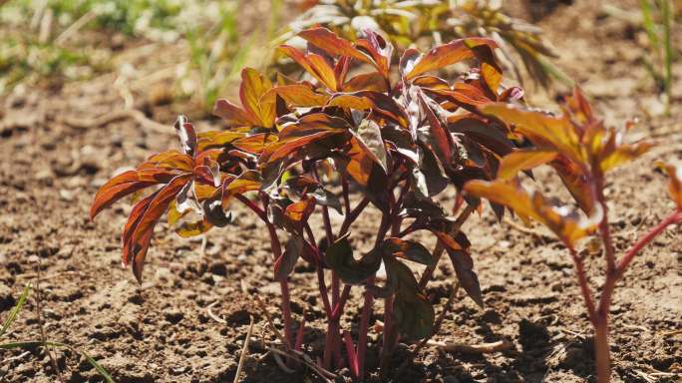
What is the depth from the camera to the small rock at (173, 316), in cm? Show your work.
Edges: (163, 315), (184, 315)
Physical span across the line of sight ~ 5.8 cm
Span in the image = 184 - 163 = 21 px
Focal length ~ 900 px
Depth = focal length * physical span / span in the image = 900 * 5.8 / 21 = 248.6 cm
